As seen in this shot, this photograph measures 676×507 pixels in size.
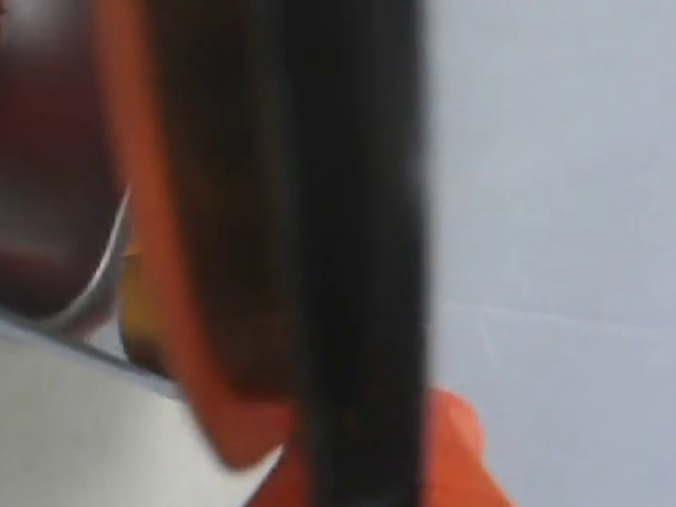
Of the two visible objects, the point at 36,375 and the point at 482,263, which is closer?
the point at 36,375

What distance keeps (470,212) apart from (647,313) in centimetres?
15.3

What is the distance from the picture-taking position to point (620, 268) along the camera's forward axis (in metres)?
0.617

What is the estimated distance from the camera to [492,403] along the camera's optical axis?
2.282ft

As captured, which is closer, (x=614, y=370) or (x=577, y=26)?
(x=577, y=26)

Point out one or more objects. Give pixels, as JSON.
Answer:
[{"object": "dark lid", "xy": [343, 200]}]

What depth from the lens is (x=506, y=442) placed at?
708 mm

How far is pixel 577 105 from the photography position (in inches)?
22.69

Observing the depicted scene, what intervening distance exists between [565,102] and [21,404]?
0.443m

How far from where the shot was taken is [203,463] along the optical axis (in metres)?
0.365

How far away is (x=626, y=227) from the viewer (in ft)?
1.978

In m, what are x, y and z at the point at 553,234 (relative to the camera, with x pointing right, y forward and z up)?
(0.160, 0.620, 0.012)

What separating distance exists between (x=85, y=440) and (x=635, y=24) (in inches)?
17.28

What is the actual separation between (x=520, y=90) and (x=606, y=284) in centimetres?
16.2

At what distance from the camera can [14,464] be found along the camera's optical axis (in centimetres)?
23.7

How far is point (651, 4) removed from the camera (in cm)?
53.6

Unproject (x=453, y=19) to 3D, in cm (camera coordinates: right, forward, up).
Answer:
(7.9, 57.5, 15.9)
